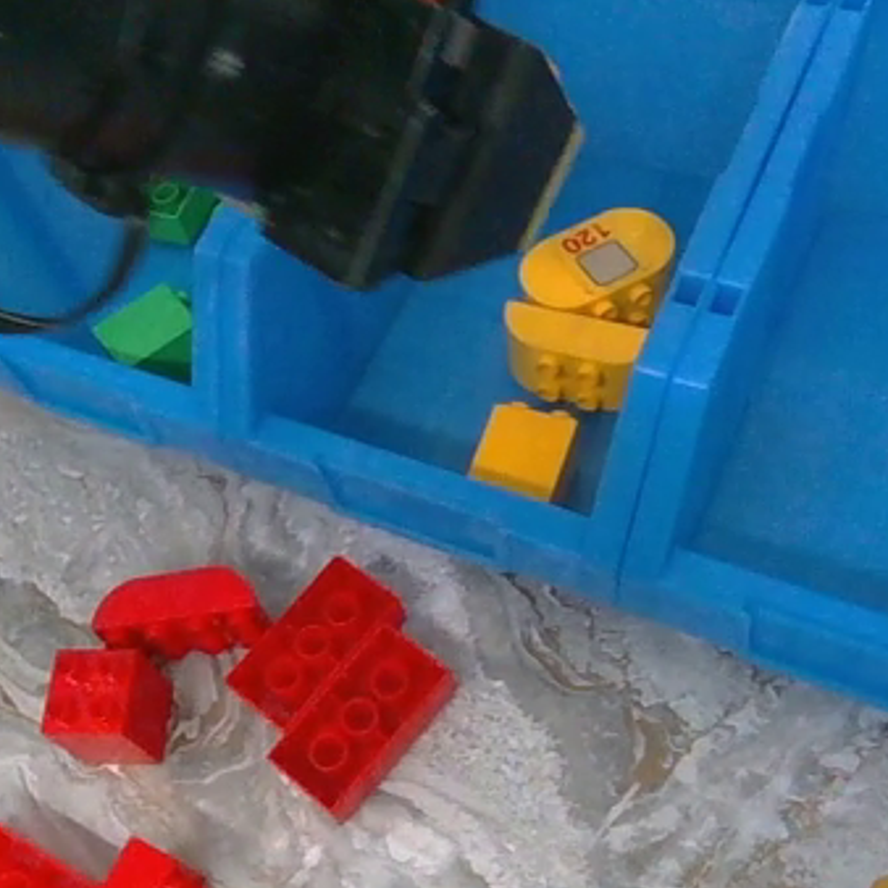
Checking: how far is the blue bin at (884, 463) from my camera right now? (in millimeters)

About 379 millimeters

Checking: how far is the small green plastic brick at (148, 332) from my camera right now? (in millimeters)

About 439 millimeters

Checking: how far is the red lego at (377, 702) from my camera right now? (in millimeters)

About 360 millimeters

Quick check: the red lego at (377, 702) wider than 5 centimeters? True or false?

False

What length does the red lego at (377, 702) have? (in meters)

About 0.063 meters

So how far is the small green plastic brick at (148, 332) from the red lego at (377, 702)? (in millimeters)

About 191 millimeters

